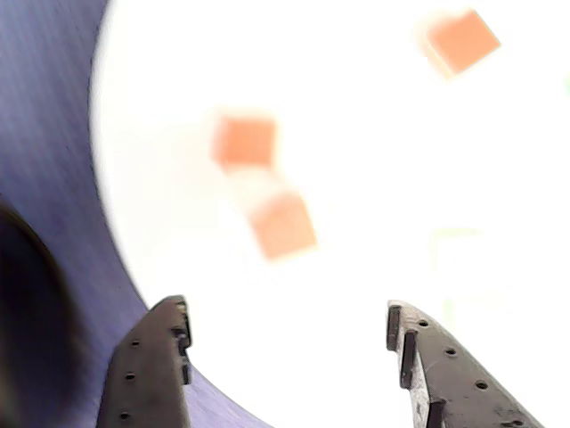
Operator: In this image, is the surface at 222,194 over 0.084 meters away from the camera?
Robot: yes
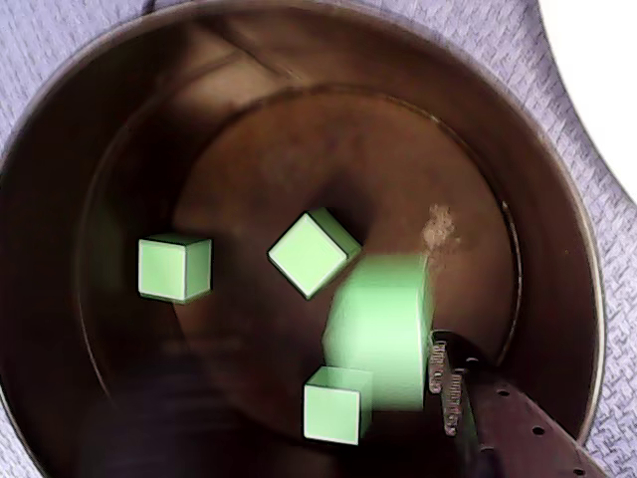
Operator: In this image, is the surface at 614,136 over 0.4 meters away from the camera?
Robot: no
